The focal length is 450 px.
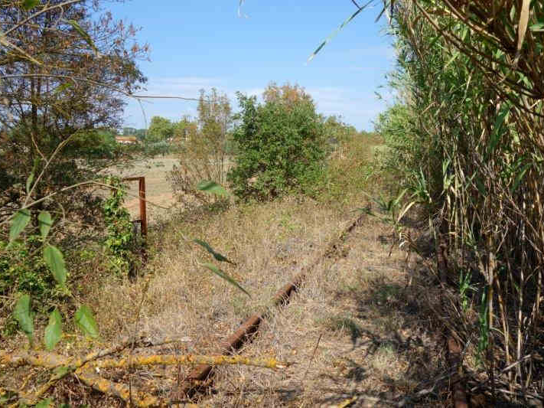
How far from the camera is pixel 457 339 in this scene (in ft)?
12.6

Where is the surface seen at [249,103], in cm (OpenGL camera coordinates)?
(-68, 308, -1390)

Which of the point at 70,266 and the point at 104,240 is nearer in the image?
the point at 70,266

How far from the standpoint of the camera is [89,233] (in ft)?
24.5

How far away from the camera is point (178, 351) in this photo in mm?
4028

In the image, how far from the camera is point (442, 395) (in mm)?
3312

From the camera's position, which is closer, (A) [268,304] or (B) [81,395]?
(B) [81,395]

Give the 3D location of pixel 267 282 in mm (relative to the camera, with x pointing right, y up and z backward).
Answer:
(-64, -1120, -6425)

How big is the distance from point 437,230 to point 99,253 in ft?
14.4

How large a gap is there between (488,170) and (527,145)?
0.45 metres

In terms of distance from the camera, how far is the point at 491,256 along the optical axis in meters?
3.08

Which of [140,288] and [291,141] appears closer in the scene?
[140,288]

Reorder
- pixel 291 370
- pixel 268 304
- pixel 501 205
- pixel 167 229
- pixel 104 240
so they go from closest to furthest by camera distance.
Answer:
pixel 501 205
pixel 291 370
pixel 268 304
pixel 104 240
pixel 167 229

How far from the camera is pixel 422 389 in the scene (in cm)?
345

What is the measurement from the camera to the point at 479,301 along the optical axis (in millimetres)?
5204

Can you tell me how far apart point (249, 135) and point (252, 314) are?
9.60m

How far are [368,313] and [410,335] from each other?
0.74 meters

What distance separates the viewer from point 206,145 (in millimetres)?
13815

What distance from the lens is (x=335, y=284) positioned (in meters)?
6.25

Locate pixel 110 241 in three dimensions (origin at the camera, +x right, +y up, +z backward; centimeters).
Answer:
(-252, -59, -711)

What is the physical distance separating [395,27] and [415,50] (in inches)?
67.1

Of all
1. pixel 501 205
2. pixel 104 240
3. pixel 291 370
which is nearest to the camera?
pixel 501 205

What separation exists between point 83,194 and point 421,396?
6346 millimetres
